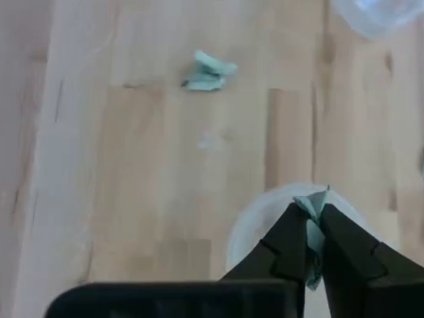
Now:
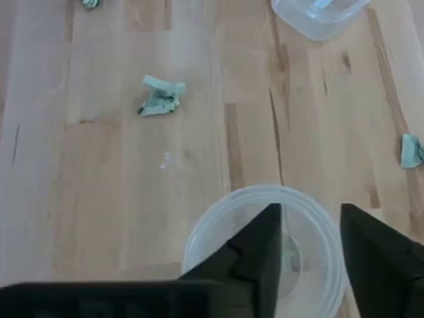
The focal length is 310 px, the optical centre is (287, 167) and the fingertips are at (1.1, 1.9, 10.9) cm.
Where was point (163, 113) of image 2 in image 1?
[208, 89]
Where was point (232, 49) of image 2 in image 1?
[283, 33]
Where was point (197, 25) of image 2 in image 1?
[254, 2]
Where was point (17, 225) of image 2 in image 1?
[57, 184]
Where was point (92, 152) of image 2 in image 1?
[134, 120]
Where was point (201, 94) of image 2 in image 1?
[246, 75]
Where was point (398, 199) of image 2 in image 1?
[414, 205]
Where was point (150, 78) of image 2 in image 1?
[201, 53]
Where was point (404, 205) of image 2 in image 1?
[418, 212]
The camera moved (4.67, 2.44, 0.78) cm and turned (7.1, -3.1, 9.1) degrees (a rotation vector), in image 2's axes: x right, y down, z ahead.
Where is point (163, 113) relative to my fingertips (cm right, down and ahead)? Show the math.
Same point in image 1: (208, 89)
Lens distortion: small
With the camera's turn undone = (208, 89) rotated by (-7.1, 3.1, -9.1) degrees = (219, 141)
Shift in x = 219 - 163 = 56 px
Pixels from centre = 219 - 287 = -68 px
Depth = (focal length * move right - pixels from centre * move ahead) / shift = (310 * 4.67 - (-68) * 0.78) / 56 = (1447.7 - (-53.04)) / 56 = 1500.74 / 56 = 26.8 cm
Right of the camera = (x - centre x) * depth / focal length = (163 - 287) * 26.8 / 310 = -10.7 cm
Down from the camera = (y - centre y) * depth / focal length = (113 - 167) * 26.8 / 310 = -4.7 cm
Offset = (right, down, depth) - fingertips = (-10.7, -4.7, 26.8) - (1.1, 1.9, 10.9) = (-11.8, -6.6, 15.9) cm
Between the fingers? no
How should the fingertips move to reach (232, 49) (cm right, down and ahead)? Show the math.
Same point in image 1: (283, 33)
Lens distortion: small
With the camera's turn undone = (283, 33) rotated by (-7.1, 3.1, -9.1) degrees = (282, 77)
Shift in x = 282 - 232 = 50 px
Pixels from centre = 282 - 287 = -5 px
Depth = (focal length * move right - pixels from centre * move ahead) / shift = (310 * 4.67 - (-5) * 0.78) / 50 = (1447.7 - (-3.9)) / 50 = 1451.6 / 50 = 29.0 cm
Right of the camera = (x - centre x) * depth / focal length = (232 - 287) * 29.0 / 310 = -5.1 cm
Down from the camera = (y - centre y) * depth / focal length = (49 - 167) * 29.0 / 310 = -11.0 cm
Offset = (right, down, depth) - fingertips = (-5.1, -11.0, 29.0) - (1.1, 1.9, 10.9) = (-6.2, -12.9, 18.1) cm
Between the fingers? no
